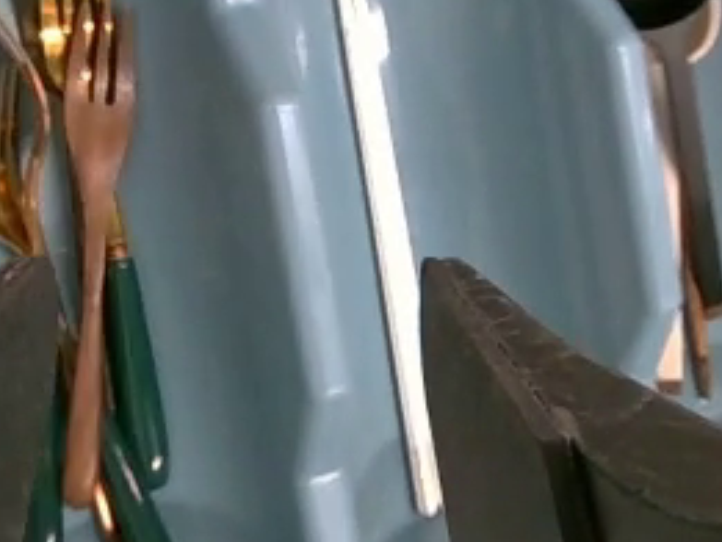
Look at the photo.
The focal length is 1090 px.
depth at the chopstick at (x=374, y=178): 15.5 inches
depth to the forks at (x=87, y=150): 13.5 inches
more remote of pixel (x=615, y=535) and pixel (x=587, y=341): pixel (x=587, y=341)
